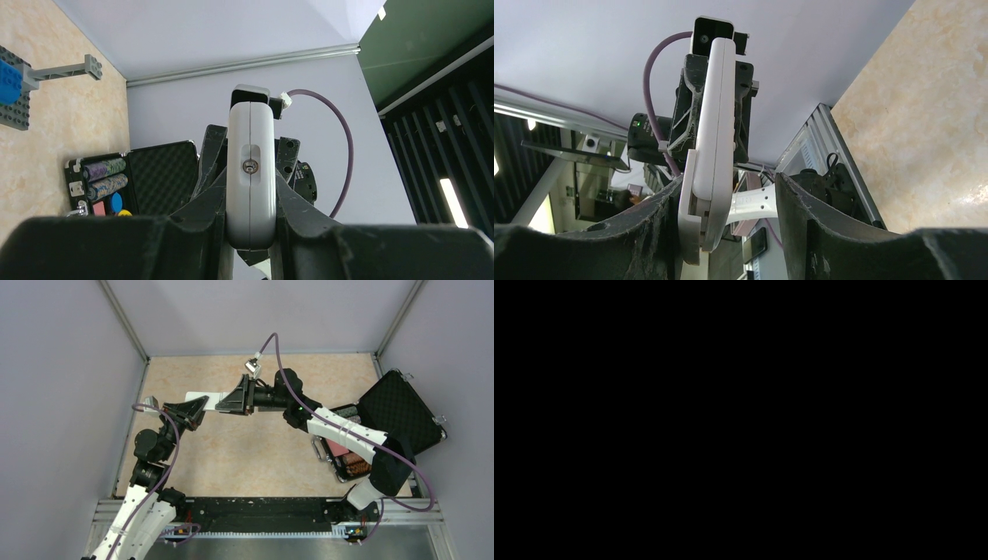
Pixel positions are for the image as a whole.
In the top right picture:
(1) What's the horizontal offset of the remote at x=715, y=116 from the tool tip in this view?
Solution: left by 0.008m
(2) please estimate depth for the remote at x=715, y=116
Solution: approximately 0.118m
